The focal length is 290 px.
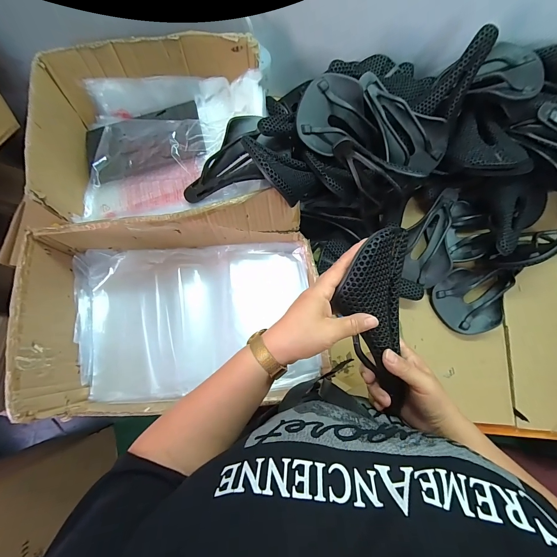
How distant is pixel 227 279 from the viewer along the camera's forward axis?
570 mm

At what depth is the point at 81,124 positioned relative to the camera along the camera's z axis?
0.60m

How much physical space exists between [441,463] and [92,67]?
30.77 inches

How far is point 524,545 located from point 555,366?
2.048 feet

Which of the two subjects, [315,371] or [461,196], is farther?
[461,196]

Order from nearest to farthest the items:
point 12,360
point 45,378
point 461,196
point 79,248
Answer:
point 12,360
point 45,378
point 79,248
point 461,196

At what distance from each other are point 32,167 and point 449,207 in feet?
2.50

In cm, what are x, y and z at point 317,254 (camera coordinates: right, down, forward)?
(8.3, -5.1, 60.8)

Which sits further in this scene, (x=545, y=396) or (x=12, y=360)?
(x=545, y=396)

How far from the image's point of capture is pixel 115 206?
1.952ft

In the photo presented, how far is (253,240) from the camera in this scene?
54.9 centimetres

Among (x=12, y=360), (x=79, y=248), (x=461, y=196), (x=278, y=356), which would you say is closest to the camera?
(x=278, y=356)

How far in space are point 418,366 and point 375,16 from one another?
0.72 meters

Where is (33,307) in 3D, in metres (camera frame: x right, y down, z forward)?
(-0.359, 0.043, 0.418)

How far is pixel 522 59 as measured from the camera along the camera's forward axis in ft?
1.77

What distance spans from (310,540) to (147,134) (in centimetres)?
69.7

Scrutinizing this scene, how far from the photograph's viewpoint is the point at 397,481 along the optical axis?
19.7 centimetres

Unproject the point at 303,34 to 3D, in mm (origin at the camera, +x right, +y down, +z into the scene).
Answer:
(56, -553, 646)

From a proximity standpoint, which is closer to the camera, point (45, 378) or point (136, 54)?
point (45, 378)

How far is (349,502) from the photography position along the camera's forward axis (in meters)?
0.18

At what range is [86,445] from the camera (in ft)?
3.36

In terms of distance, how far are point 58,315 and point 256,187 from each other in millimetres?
411

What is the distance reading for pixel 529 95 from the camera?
51.5cm
